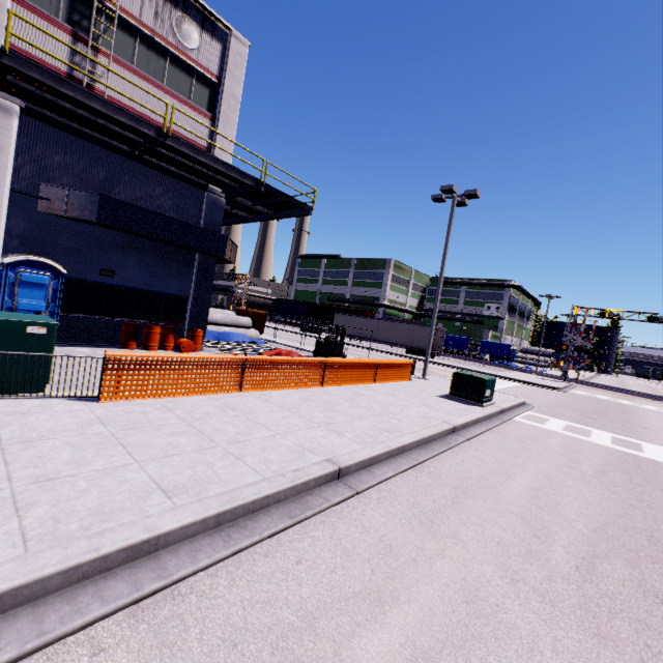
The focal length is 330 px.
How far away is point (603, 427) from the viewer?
1398 centimetres

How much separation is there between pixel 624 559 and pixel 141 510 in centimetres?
630

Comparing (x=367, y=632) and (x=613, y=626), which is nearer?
(x=367, y=632)

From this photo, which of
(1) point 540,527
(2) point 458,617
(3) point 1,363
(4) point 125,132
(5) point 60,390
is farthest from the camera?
(4) point 125,132

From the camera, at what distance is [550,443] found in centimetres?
998

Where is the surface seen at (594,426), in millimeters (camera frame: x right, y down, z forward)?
(10992, 3967, 13875)

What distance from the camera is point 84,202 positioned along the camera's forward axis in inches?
457

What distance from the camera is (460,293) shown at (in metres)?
66.4

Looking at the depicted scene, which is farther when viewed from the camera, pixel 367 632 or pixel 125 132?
pixel 125 132

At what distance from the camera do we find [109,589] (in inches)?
110

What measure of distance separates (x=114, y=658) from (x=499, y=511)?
17.3 ft

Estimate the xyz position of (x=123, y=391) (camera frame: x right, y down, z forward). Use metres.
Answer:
(-4.33, 1.24, 6.91)

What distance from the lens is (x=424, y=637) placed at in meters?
2.91

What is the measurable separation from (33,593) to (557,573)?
5.39 m

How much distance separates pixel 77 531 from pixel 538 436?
11816mm

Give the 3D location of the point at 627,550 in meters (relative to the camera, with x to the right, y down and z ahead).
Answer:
(4.30, 3.19, 4.82)

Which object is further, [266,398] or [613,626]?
[266,398]

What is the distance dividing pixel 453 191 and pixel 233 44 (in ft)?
41.2

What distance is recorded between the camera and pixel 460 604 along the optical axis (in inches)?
132

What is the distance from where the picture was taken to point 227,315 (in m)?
22.1

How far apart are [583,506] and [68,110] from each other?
17112 millimetres

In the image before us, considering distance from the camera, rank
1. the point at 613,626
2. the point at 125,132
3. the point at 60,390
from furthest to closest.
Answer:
the point at 125,132 > the point at 60,390 > the point at 613,626

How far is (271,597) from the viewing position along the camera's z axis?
10.1 ft
